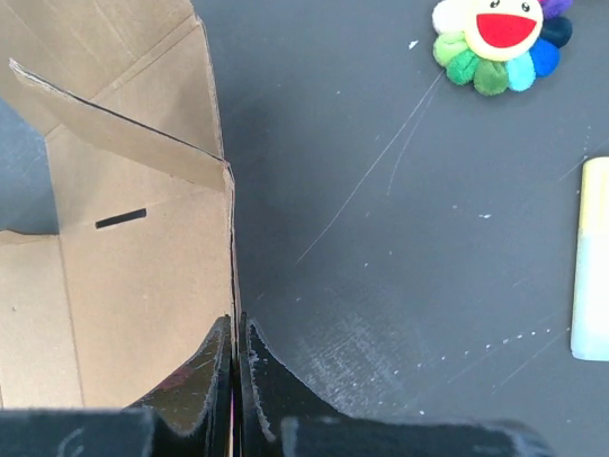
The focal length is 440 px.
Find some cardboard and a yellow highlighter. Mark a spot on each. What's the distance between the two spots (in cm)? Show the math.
Cardboard: at (80, 317), depth ≈ 29.1 cm
Yellow highlighter: at (590, 326), depth ≈ 25.5 cm
Offset in the image plane ≈ 31.1 cm
Depth offset = 29.1 - 25.5 = 3.6 cm
Total distance = √(offset in the image plane² + depth offset²) = √(31.1² + 3.6²) = 31.3 cm
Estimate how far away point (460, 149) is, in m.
0.266
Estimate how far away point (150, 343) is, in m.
0.241
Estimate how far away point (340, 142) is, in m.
0.274
